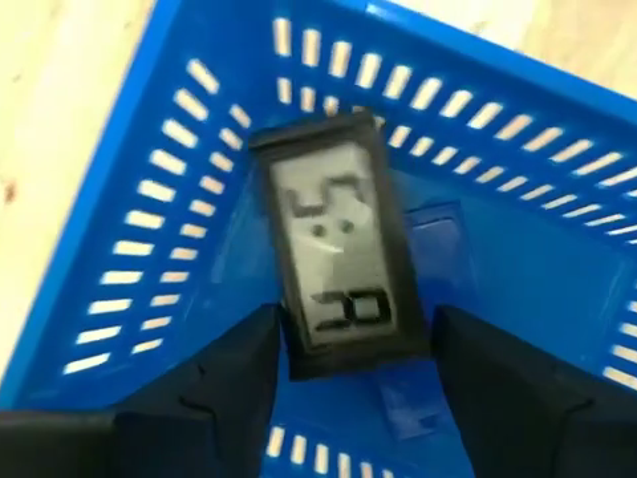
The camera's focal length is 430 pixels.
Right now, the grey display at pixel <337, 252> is 1.8 cm from the gripper tips.
